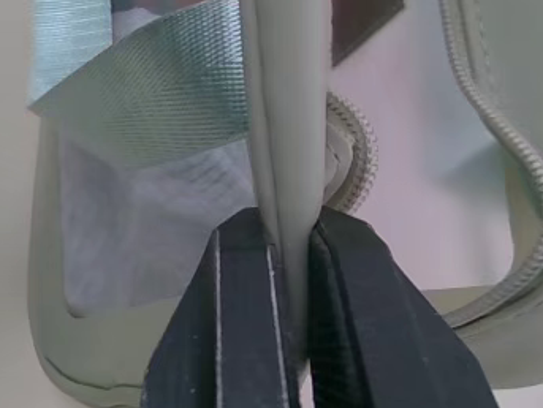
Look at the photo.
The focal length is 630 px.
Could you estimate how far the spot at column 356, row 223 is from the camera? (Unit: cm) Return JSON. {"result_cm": 8.4}
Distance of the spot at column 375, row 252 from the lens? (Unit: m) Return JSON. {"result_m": 0.078}
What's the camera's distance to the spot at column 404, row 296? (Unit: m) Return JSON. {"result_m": 0.071}
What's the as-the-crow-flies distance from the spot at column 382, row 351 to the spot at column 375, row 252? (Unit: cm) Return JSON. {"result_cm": 1.7}
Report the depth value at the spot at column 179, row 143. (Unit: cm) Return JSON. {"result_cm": 11.2}
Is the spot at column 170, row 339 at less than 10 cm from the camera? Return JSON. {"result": true}
